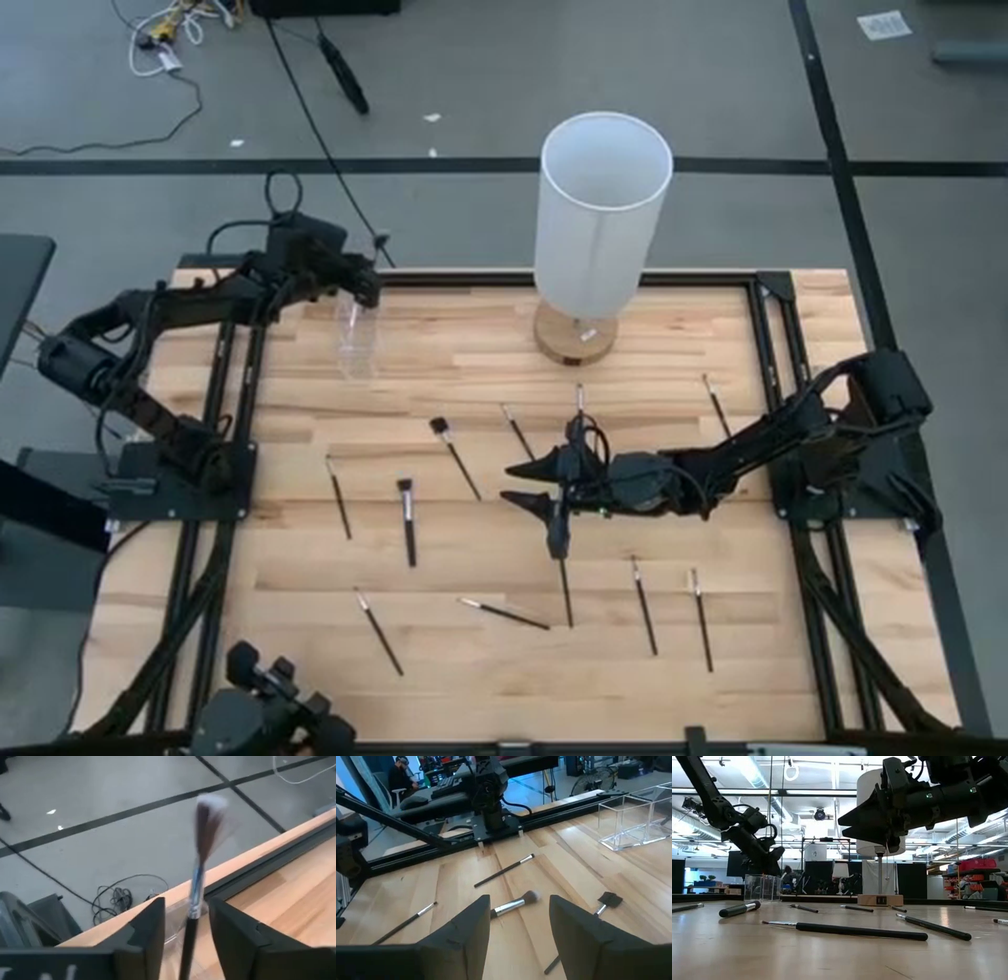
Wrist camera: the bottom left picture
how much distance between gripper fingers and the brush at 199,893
1.4cm
